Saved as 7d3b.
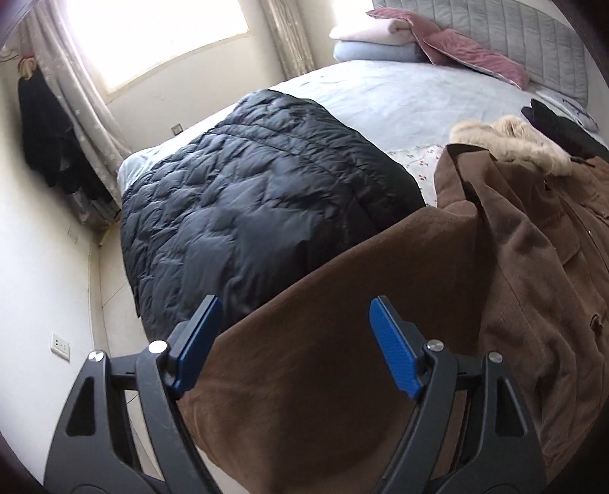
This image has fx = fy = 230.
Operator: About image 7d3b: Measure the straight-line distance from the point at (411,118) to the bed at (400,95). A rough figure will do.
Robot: It's about 23 centimetres.
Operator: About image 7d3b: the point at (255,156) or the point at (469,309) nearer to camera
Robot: I'd say the point at (469,309).
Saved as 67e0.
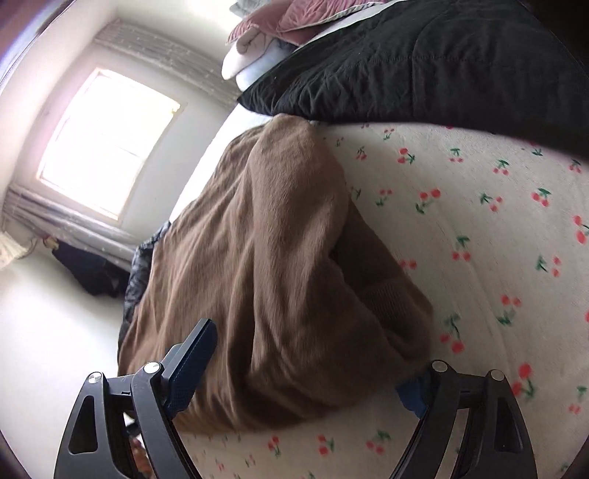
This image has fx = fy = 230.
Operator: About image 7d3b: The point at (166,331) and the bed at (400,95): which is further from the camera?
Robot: Looks like the bed at (400,95).
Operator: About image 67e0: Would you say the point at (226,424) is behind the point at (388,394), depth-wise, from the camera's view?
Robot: Yes
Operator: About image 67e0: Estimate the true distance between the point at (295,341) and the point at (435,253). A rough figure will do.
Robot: They're about 9 centimetres apart.
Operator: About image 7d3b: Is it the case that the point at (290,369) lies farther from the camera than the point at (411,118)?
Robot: No
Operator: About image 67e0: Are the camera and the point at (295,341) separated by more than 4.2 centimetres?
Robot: Yes
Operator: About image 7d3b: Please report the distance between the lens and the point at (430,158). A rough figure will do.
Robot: The point at (430,158) sits about 34 centimetres away.
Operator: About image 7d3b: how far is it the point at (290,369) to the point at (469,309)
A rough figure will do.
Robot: It comes to 12 centimetres.
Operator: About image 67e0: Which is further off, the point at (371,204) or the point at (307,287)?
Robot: Farther: the point at (371,204)
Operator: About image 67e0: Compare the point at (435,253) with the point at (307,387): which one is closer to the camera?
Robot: The nearer one is the point at (307,387).
